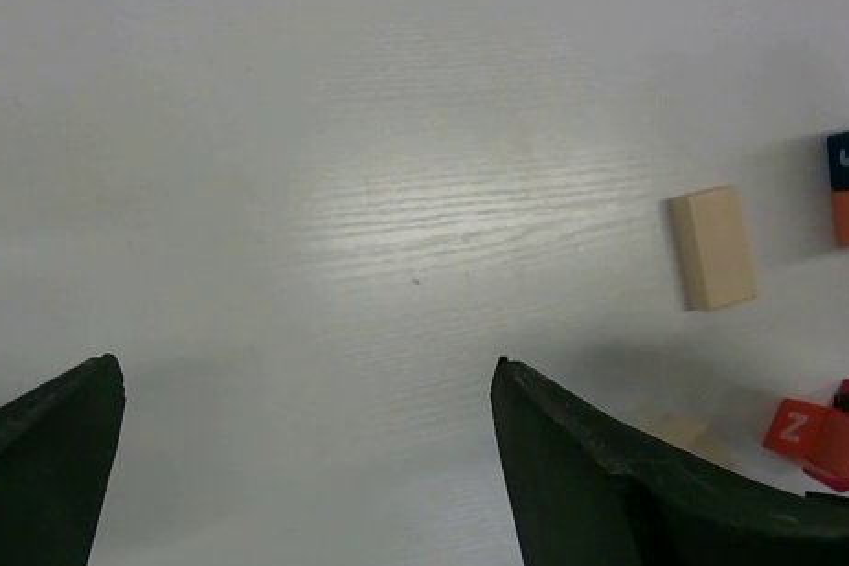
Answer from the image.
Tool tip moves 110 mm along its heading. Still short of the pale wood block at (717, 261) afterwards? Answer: yes
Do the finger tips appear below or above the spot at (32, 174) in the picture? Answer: below
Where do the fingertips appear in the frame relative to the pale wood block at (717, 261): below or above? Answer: below
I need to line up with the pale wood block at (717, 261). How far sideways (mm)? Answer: 200 mm to the right
